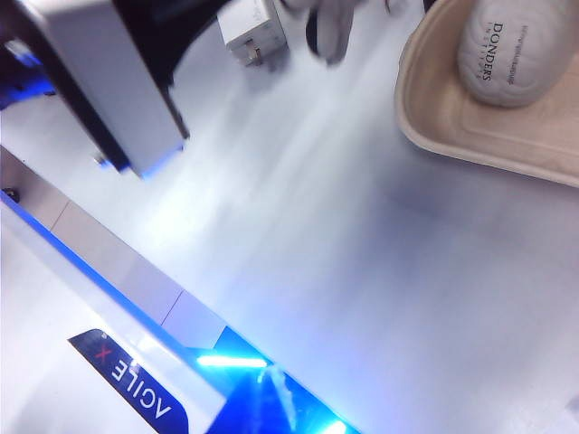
How far does the arm still need to advance before the fingertips are even with the beige bowl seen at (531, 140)?

In the gripper's forward direction, the gap from the tips to the beige bowl measures 18.2 centimetres.

Would you say the beige bowl is left or right of the gripper?

With the gripper as reference, the beige bowl sits to the right.

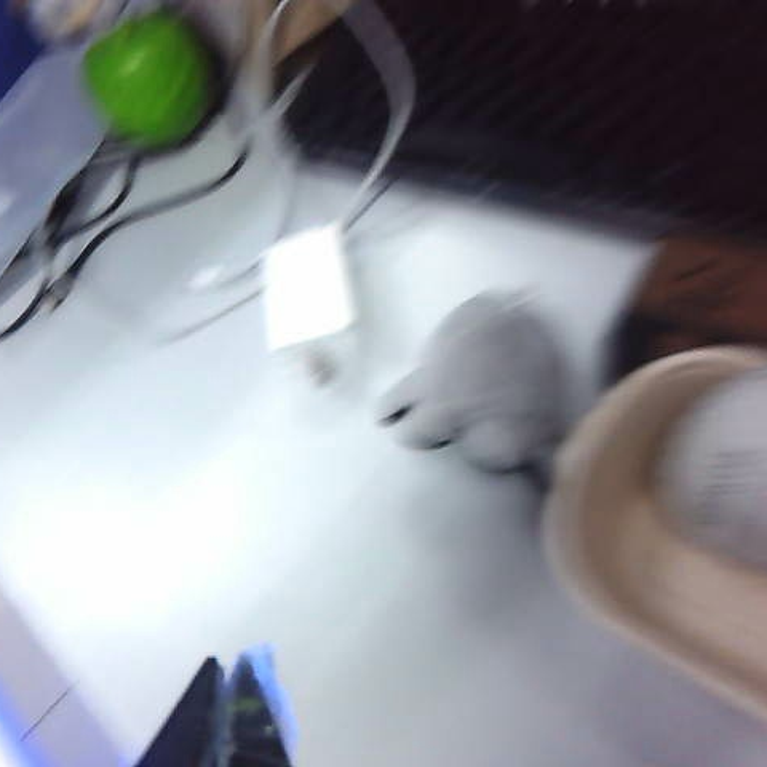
How far does the arm still need to advance before the fingertips are even with the beige bowl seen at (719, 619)?

In the gripper's forward direction, the gap from the tips to the beige bowl measures 12.2 centimetres.

Would you say the beige bowl is left or right of the gripper?

With the gripper as reference, the beige bowl sits to the right.

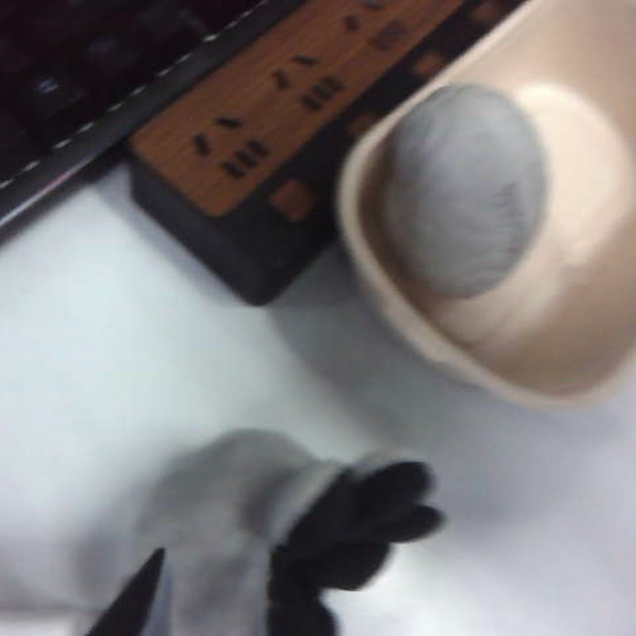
How far does the arm still need to advance before the fingertips are even with the beige bowl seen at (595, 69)?

In the gripper's forward direction, the gap from the tips to the beige bowl measures 22.7 centimetres.

Would you say the beige bowl is left or right of the gripper?

With the gripper as reference, the beige bowl sits to the right.

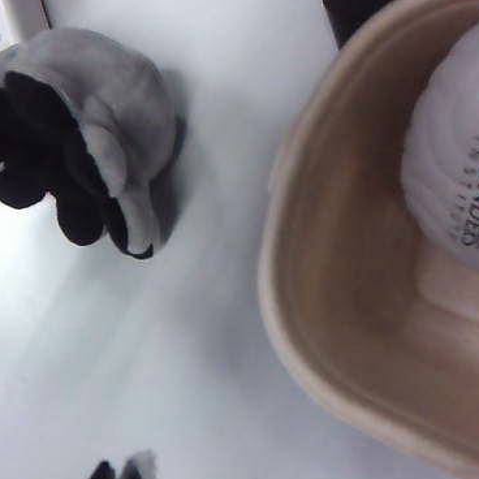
How far does the arm still need to advance before the fingertips are even with the beige bowl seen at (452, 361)?

In the gripper's forward direction, the gap from the tips to the beige bowl measures 6.9 centimetres.

Would you say the beige bowl is left or right of the gripper?

With the gripper as reference, the beige bowl sits to the right.

